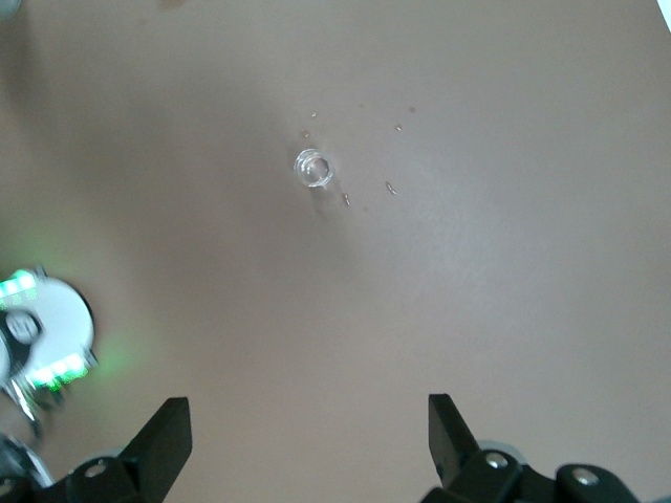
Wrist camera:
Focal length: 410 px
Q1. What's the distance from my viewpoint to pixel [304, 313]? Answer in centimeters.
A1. 64.5

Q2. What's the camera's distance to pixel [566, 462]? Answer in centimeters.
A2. 63.2

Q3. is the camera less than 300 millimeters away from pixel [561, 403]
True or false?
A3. false

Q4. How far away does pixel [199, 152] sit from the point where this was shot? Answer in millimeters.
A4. 628

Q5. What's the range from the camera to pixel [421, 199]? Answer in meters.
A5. 0.603

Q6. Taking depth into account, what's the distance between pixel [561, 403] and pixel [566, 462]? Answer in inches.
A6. 3.9

